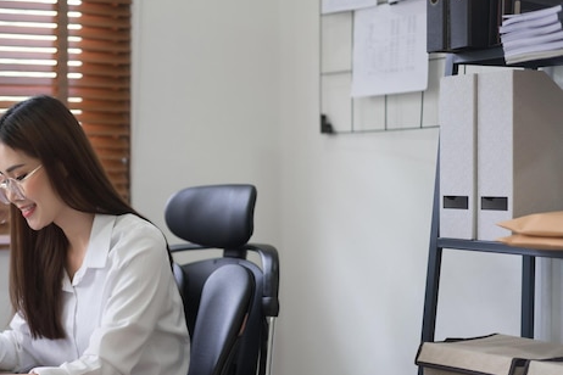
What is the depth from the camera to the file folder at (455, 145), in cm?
221.5
